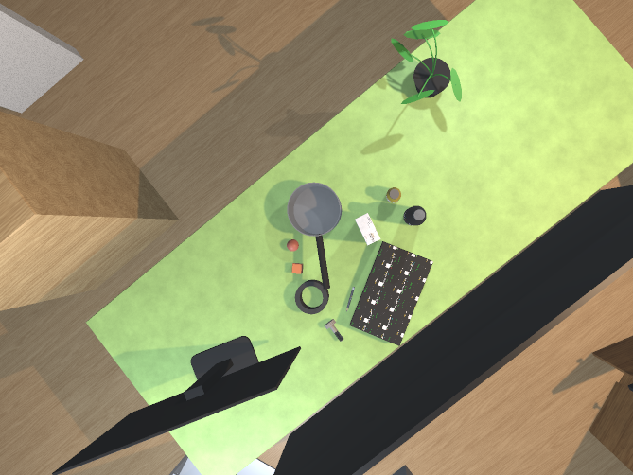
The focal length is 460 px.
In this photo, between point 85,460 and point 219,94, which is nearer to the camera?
point 85,460

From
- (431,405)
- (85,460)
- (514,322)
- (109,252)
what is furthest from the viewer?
(109,252)

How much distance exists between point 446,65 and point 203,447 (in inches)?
58.29

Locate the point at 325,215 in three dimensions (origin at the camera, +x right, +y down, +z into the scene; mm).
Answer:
(29, -74, 1543)

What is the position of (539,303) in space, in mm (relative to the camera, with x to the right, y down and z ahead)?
(757, 223, 1542)

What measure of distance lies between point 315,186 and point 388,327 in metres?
0.517

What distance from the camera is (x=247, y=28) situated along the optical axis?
93.43 inches

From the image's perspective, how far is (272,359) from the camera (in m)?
1.413

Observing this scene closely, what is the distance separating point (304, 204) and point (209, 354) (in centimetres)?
59.8

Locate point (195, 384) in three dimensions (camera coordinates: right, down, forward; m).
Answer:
(-0.349, 0.424, 1.369)

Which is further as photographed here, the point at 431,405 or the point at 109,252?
the point at 109,252

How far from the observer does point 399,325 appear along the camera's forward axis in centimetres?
146.9

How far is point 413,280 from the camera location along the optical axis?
146.1 centimetres

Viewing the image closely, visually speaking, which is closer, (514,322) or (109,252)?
(514,322)

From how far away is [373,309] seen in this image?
1478 millimetres

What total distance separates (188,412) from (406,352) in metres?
1.233

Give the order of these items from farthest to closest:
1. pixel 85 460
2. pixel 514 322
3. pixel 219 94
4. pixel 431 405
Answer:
pixel 219 94 → pixel 514 322 → pixel 431 405 → pixel 85 460

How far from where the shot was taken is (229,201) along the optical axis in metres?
2.405

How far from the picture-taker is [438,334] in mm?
2051

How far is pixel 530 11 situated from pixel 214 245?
129.6cm

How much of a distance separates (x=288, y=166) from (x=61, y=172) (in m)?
0.848

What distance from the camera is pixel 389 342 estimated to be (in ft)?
4.839

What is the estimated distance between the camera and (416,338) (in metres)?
2.249
